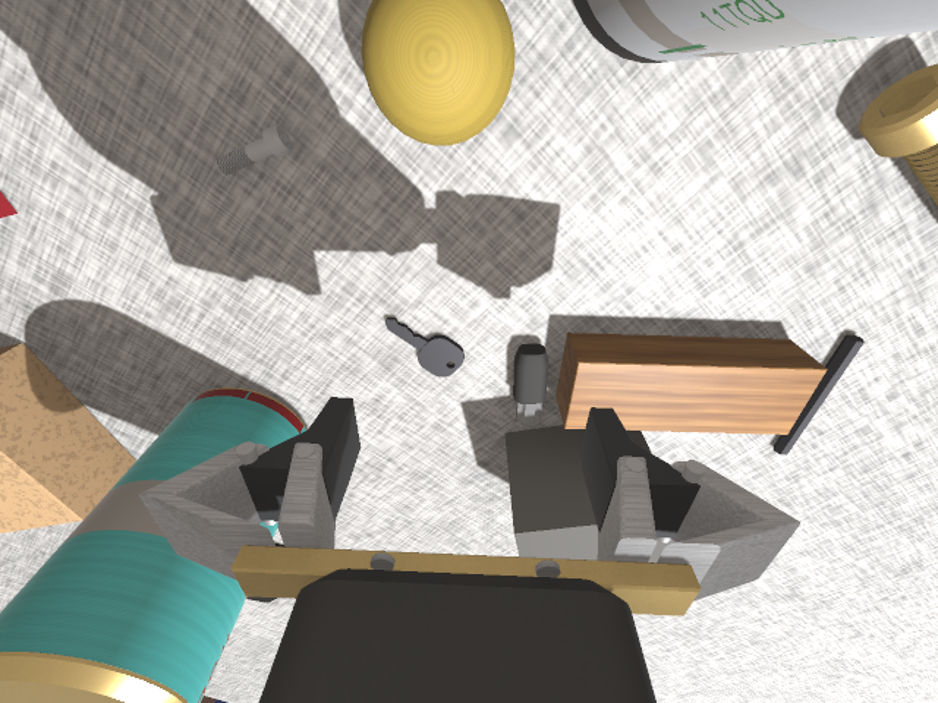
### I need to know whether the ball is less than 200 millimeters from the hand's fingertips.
yes

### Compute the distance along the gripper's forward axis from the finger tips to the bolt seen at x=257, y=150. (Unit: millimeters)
58

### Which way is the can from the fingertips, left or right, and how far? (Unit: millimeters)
103 left

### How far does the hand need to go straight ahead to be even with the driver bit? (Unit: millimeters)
64

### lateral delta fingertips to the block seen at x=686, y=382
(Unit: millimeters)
90 right

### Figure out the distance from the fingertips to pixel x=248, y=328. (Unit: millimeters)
122

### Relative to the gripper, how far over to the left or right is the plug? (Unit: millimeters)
26 right

